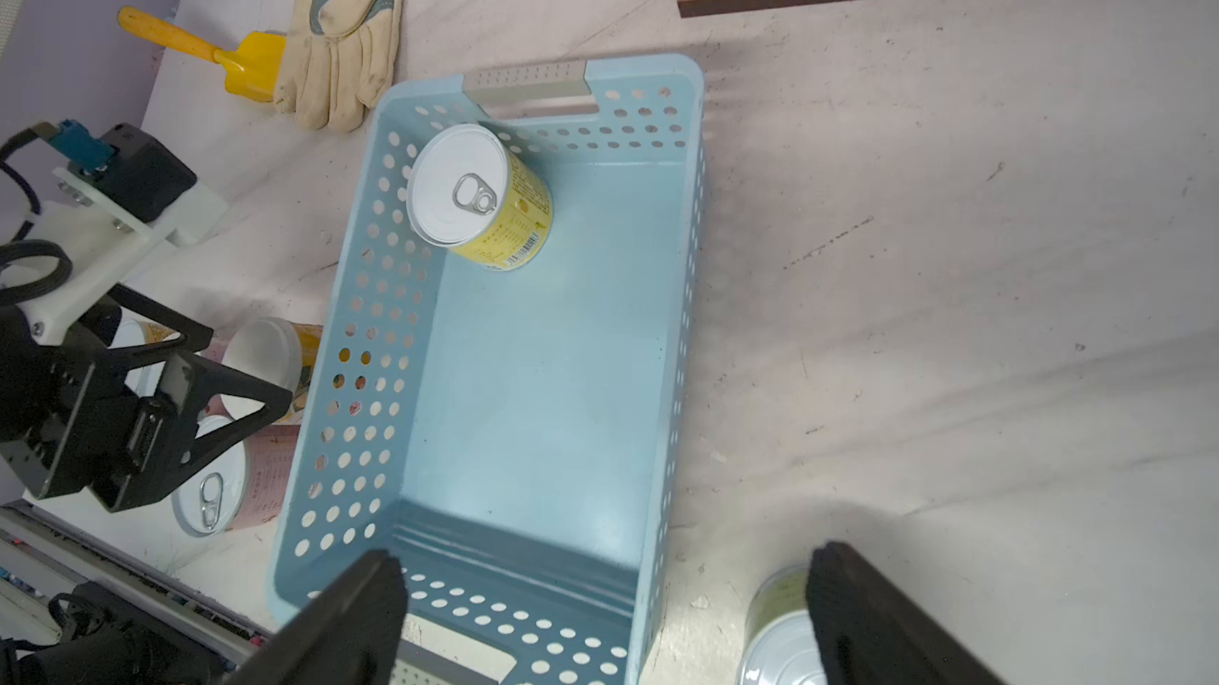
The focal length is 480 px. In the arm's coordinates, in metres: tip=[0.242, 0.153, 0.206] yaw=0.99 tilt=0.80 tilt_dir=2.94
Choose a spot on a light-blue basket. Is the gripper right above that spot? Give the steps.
Light-blue basket: at (488, 441)
Spot straight below the gripper: (723, 486)
Gap right in the picture ≈ -0.153 m
Gap up in the picture ≈ 0.022 m
Picture right, in the arm's axes = (cos(yaw), sin(yaw)) = (cos(0.99), sin(0.99)) = (0.549, 0.836)
Picture up, in the arm's axes = (-sin(yaw), cos(yaw)) = (-0.836, 0.549)
Move = gap right · picture right + gap up · picture up = -0.153 · (0.549, 0.836) + 0.022 · (-0.836, 0.549) = (-0.102, -0.116) m
Target = tip + move = (0.242, 0.153) + (-0.102, -0.116) = (0.140, 0.037) m
Distance to move = √((-0.102)² + (-0.116)²) = 0.154 m
Lined up (within 0.02 m)? 0.154 ≥ 0.02, so no
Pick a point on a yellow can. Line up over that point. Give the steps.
Yellow can: at (478, 205)
Spot straight below the gripper: (723, 486)
Gap right in the picture ≈ -0.128 m
Gap up in the picture ≈ 0.151 m
Picture right, in the arm's axes = (cos(yaw), sin(yaw)) = (cos(0.99), sin(0.99)) = (0.549, 0.836)
Picture up, in the arm's axes = (-sin(yaw), cos(yaw)) = (-0.836, 0.549)
Move = gap right · picture right + gap up · picture up = -0.128 · (0.549, 0.836) + 0.151 · (-0.836, 0.549) = (-0.197, -0.024) m
Target = tip + move = (0.242, 0.153) + (-0.197, -0.024) = (0.045, 0.129) m
Distance to move = √((-0.197)² + (-0.024)²) = 0.198 m
Lined up to begin with (within 0.02 m)? 0.198 ≥ 0.02, so no
